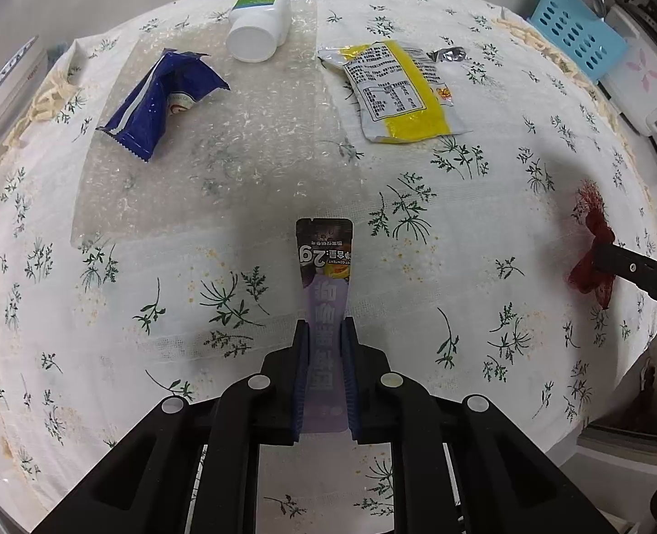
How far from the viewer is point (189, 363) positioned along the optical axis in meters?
0.12

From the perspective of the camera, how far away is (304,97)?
0.16 metres

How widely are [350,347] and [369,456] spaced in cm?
7.5

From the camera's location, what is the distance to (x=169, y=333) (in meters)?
0.13

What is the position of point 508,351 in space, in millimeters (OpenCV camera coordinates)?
(108, 51, 137)

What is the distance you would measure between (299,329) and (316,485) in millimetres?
91

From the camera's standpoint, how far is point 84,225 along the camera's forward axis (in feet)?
0.44

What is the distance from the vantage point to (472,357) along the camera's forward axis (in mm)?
135

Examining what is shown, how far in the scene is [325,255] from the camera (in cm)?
12.8

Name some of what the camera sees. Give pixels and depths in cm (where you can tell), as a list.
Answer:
- blue wrapper (161, 99): 11.8 cm
- clear bubble-wrap sheet (217, 155)
- narrow purple sachet (325, 263): 12.7 cm
- white bottle (260, 23)

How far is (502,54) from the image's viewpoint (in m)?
0.20

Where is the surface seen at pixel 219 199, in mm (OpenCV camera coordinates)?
(-60, -37, 143)

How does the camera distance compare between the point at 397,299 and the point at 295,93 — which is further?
the point at 295,93

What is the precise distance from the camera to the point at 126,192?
0.14 metres

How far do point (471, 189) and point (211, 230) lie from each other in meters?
0.16

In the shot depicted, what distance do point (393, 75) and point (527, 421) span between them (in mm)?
243

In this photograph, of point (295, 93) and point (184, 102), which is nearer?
point (184, 102)

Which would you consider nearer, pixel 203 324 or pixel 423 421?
pixel 423 421
